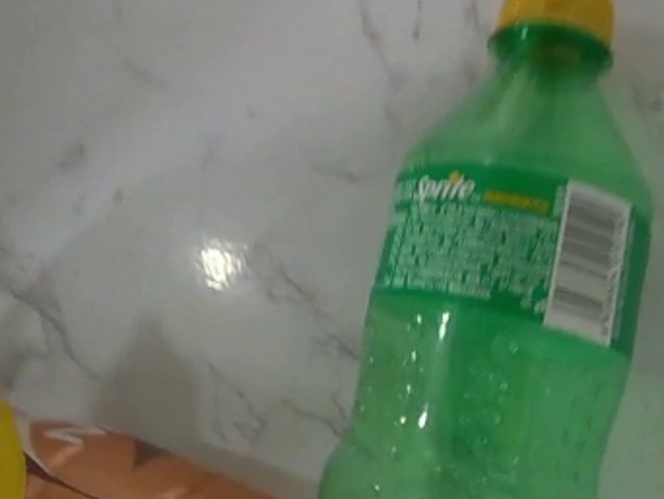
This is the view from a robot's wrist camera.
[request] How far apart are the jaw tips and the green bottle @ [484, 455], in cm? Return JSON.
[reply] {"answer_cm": 7.0}
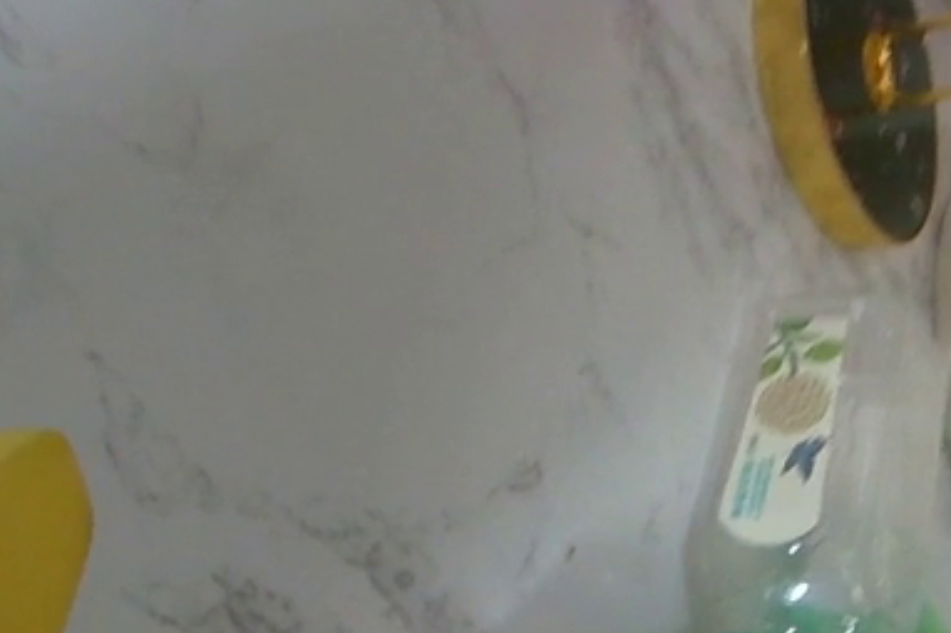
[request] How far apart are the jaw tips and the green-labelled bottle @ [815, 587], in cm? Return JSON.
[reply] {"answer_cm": 19.7}
